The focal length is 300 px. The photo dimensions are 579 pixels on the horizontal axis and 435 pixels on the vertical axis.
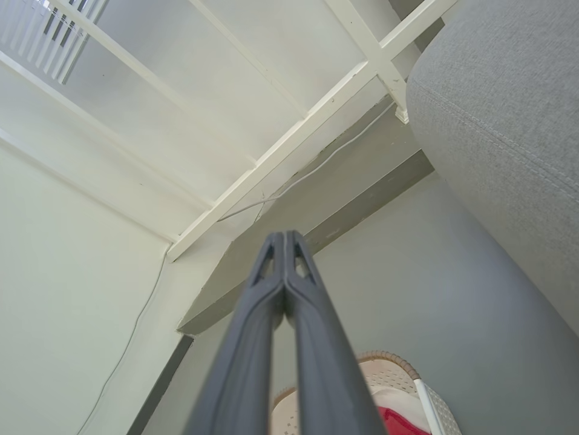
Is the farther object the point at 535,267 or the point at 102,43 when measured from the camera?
the point at 102,43

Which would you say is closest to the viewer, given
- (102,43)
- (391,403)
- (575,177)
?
(575,177)

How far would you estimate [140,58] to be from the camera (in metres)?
0.81

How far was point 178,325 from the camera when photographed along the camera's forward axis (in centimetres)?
100.5

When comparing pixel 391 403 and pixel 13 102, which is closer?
pixel 391 403

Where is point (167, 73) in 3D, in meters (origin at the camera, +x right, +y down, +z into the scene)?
(-0.358, -0.427, 0.844)

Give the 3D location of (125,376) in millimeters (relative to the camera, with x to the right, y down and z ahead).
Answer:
(-526, 512, 908)

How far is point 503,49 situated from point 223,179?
0.93 meters

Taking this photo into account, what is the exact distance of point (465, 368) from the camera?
42.6 centimetres

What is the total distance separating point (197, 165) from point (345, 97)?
578 millimetres

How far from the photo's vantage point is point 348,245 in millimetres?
746

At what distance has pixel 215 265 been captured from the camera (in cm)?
107.3

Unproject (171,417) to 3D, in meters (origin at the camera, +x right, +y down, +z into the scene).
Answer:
(-0.358, 0.609, 0.867)

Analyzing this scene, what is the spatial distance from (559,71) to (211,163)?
959 mm

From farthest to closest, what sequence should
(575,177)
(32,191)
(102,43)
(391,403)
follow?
(32,191) > (102,43) > (391,403) > (575,177)

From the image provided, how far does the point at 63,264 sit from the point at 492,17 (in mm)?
1044

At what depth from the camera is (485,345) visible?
1.396ft

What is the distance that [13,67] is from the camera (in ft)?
1.94

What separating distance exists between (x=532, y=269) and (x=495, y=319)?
0.696 feet

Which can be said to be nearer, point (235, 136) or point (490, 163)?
point (490, 163)

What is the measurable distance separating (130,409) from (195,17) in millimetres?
1205

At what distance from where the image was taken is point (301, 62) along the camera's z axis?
0.86 metres

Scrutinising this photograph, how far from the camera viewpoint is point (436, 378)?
442 mm
